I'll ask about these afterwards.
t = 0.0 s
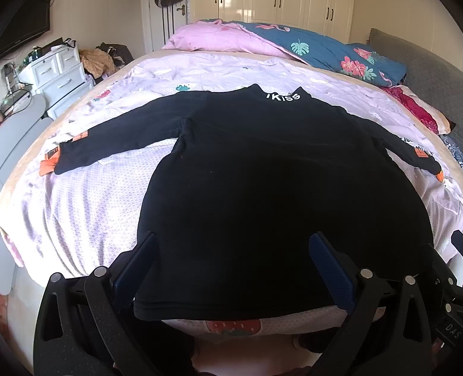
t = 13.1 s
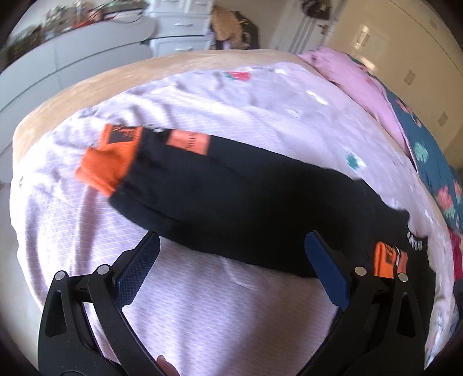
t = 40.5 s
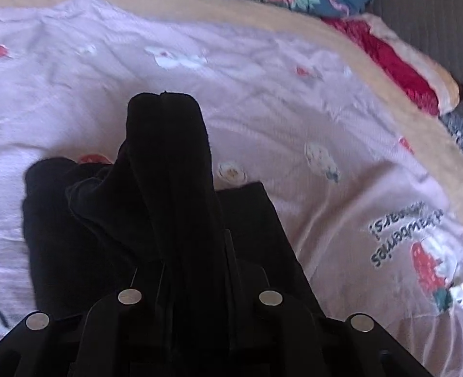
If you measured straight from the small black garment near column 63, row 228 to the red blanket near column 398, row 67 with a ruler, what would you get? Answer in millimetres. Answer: Approximately 1093 mm.
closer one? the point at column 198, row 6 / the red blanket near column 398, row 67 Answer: The point at column 198, row 6.
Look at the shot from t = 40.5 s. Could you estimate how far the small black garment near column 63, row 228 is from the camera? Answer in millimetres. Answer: Approximately 180 mm.
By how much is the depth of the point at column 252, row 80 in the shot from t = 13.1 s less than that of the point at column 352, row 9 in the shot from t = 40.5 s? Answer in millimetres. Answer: 660 mm.
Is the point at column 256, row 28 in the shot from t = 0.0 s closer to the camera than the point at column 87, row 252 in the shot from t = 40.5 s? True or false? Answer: False.
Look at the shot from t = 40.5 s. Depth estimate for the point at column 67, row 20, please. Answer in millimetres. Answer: Approximately 395 mm.
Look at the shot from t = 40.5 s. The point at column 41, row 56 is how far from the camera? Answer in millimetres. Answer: Approximately 322 mm.
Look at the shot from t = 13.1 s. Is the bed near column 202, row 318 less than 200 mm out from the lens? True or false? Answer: True.
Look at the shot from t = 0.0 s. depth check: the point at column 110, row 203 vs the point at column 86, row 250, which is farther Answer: The point at column 110, row 203.
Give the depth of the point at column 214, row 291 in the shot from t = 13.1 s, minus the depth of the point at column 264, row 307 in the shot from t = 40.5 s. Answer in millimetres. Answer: 42 mm.
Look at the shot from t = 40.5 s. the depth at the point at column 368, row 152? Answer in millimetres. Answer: Approximately 476 mm.
